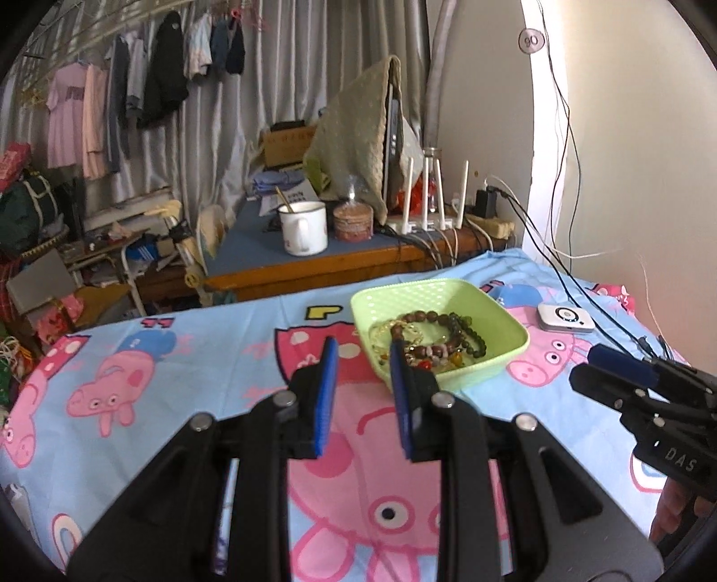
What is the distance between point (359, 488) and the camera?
17.3 centimetres

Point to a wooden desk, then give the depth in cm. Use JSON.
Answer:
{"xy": [314, 264], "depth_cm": 50.1}

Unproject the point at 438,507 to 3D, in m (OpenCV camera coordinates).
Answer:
(0.057, 0.172, 0.152)

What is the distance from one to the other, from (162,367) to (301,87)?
1784 mm

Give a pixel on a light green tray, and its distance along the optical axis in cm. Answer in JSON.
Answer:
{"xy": [502, 320], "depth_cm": 29.6}

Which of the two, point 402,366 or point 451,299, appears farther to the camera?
point 451,299

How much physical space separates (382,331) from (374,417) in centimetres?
12.5

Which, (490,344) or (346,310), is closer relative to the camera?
(490,344)

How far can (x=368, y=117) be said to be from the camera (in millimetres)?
518

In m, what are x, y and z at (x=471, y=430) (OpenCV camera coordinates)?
(0.029, 0.040, 0.062)

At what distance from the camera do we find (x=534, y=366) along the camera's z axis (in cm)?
27.5

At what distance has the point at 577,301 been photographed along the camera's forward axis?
0.39 m

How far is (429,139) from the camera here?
83.0cm

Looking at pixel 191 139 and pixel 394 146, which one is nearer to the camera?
pixel 394 146

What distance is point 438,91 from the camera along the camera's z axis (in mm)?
708

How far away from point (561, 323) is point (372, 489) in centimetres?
33.1

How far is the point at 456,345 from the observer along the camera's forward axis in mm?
304

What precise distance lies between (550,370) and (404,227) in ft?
1.32

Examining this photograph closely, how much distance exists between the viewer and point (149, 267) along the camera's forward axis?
140.3cm

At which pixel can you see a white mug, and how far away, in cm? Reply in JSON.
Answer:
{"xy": [303, 226], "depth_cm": 47.0}
